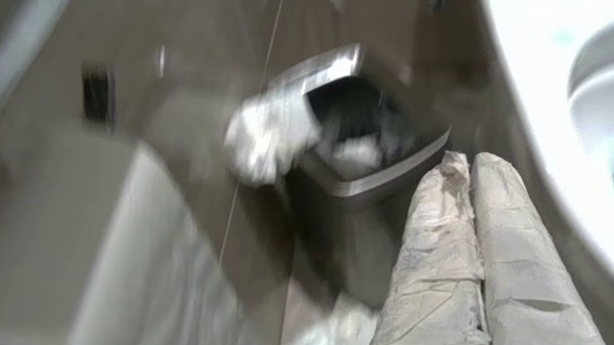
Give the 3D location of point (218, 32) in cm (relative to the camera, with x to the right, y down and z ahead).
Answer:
(-8.6, -14.2, 62.8)

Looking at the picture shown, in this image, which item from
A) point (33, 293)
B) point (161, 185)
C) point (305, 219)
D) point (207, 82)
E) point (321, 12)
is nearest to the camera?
point (33, 293)

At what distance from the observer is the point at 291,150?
26.54 inches

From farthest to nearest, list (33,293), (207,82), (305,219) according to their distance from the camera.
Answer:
(305,219) > (207,82) > (33,293)

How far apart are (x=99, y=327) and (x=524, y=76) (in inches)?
17.61

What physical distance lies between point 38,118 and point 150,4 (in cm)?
16.8

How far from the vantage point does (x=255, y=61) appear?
766 millimetres

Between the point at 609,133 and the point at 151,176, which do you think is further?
the point at 609,133

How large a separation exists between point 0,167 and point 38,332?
0.432 feet

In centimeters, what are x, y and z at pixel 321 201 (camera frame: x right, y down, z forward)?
(1.9, 3.3, 66.9)

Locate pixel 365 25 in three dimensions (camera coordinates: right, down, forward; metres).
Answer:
(0.114, -0.277, 1.112)

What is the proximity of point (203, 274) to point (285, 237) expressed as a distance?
22.01 inches

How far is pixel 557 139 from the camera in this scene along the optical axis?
48.5cm

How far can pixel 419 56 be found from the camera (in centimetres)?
115.6

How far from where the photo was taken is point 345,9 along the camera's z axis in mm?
1088

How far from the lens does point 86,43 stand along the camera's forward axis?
39.6cm

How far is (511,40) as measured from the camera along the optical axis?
0.571 meters

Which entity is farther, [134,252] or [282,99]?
[282,99]

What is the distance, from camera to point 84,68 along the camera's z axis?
39.3 centimetres

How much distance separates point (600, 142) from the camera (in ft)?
2.096

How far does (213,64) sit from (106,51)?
0.669ft

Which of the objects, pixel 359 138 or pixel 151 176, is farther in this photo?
pixel 359 138

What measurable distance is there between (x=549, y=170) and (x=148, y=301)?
34.2 cm
